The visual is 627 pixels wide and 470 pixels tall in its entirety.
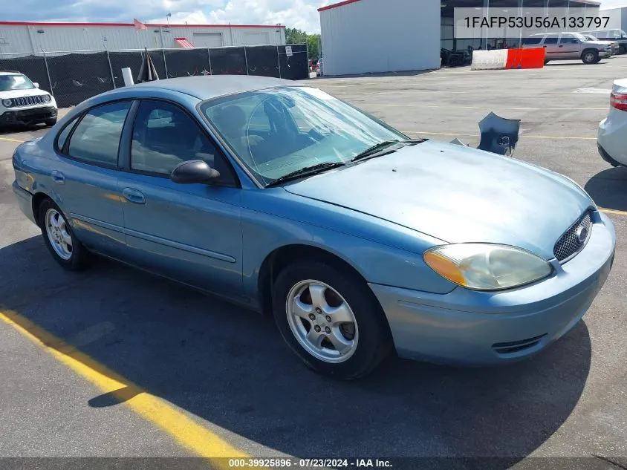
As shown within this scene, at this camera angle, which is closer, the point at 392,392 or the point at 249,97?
the point at 392,392

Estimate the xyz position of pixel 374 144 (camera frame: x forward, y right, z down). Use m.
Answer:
(3.66, 0.42, -0.62)

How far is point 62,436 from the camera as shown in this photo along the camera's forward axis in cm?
266

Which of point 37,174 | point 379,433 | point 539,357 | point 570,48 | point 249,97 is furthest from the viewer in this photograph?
point 570,48

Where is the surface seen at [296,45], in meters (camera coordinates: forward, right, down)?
(35.78, -1.17, -12.72)

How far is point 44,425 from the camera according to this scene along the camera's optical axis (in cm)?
277

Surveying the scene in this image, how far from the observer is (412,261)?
2441 mm

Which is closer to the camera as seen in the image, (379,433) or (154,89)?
(379,433)

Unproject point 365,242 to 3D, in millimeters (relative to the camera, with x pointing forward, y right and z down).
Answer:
(2549, 251, 36)

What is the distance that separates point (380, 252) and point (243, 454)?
1.13 meters

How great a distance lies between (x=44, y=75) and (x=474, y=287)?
2412 cm

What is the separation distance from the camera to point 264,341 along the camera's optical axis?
3.43m

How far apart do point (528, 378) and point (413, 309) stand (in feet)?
2.87

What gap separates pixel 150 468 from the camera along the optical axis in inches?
94.8

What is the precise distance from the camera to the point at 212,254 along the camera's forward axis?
3245 millimetres

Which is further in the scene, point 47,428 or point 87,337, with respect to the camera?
point 87,337

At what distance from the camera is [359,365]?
9.05 ft

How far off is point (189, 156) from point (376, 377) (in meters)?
1.78

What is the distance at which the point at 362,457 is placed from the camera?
238cm

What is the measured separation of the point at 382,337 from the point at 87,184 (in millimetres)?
2631

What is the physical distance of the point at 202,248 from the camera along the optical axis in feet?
10.8

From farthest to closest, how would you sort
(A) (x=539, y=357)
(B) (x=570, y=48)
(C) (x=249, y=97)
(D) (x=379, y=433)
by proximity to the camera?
(B) (x=570, y=48) → (C) (x=249, y=97) → (A) (x=539, y=357) → (D) (x=379, y=433)

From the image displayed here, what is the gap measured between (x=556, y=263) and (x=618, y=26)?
67632mm
